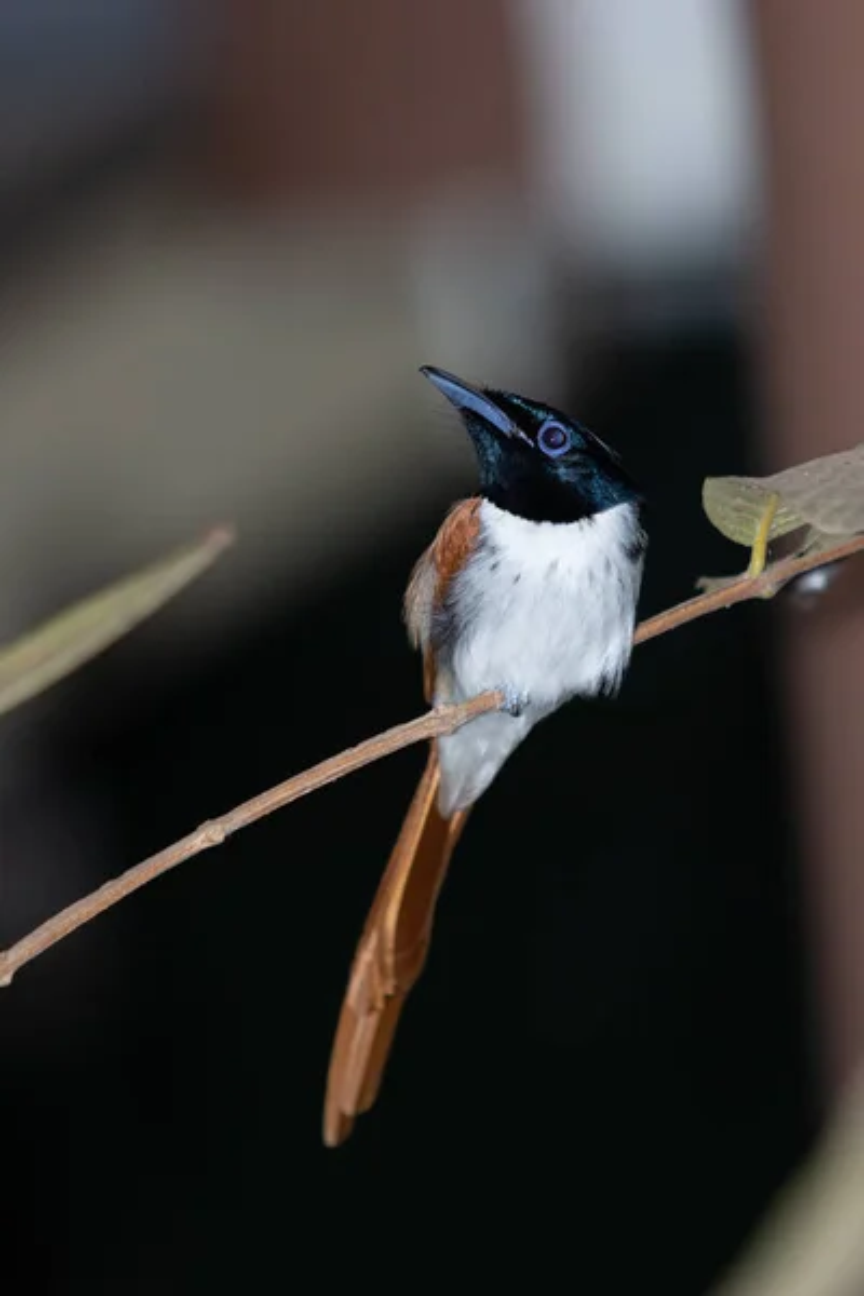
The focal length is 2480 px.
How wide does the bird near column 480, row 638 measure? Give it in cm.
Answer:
Around 4.7 cm
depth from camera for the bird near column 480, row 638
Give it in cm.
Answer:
Around 59.5 cm
